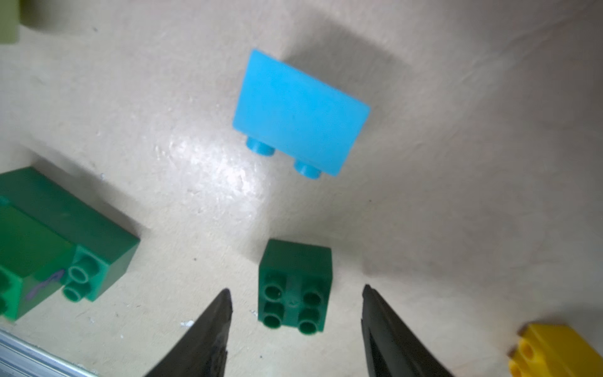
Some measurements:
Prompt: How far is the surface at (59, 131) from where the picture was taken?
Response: Around 99 millimetres.

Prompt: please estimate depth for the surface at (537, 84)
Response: Around 73 millimetres.

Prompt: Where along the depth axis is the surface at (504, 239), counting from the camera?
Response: Around 95 millimetres.

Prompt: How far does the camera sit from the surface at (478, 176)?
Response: Around 86 millimetres.

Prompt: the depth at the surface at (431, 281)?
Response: Around 106 millimetres.

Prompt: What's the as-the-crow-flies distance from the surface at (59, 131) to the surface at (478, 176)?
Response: Around 187 millimetres.

